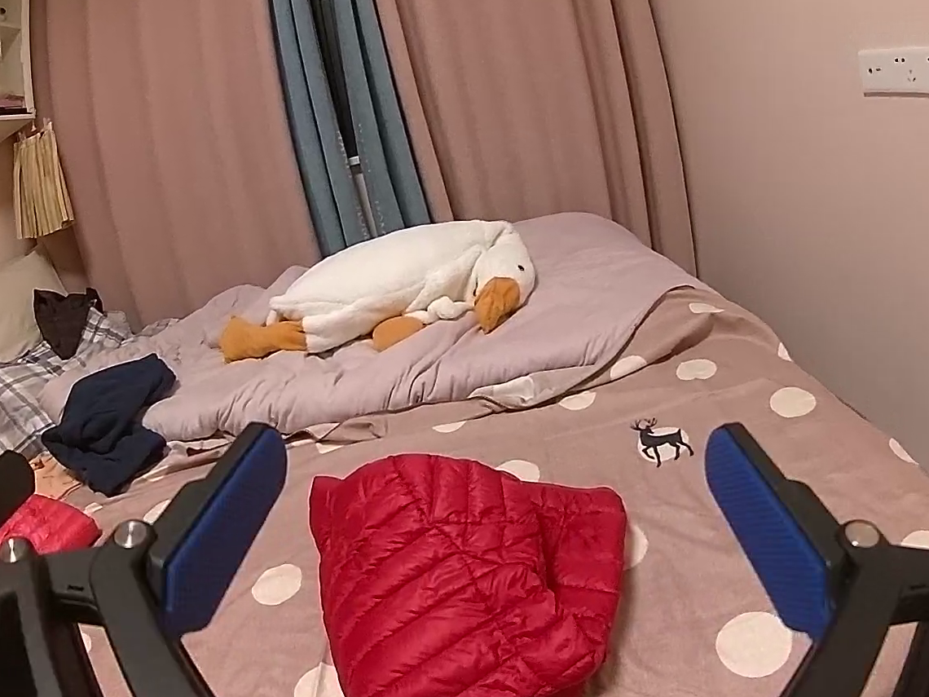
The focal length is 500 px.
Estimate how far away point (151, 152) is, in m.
1.386
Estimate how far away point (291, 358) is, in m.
0.924
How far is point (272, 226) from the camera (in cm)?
151.6
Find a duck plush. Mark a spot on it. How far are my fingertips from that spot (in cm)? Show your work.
Where the fingertips would meet: at (504, 422), depth ≈ 12.9 cm
Duck plush: at (397, 283), depth ≈ 97.3 cm
Forward = object depth − fingertip depth = 97.3 − 12.9 = 84.4 cm
Right of the fingertips ≈ -20.4 cm
Down from the fingertips ≈ -3.9 cm
Distance = √(forward² + right² + down²) = √(84.4² + (-20.4)² + (-3.9)²) = 86.9 cm
